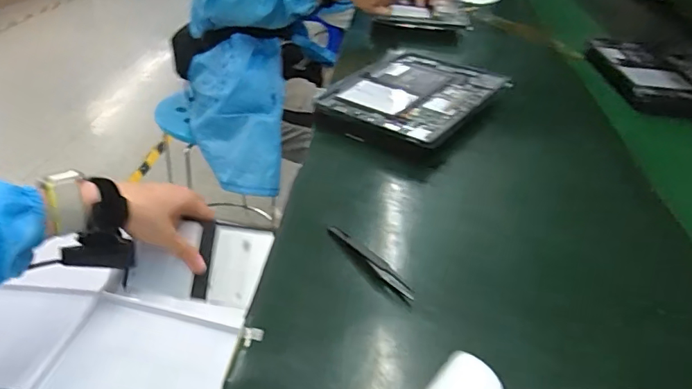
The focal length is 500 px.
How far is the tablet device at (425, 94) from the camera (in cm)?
68.9
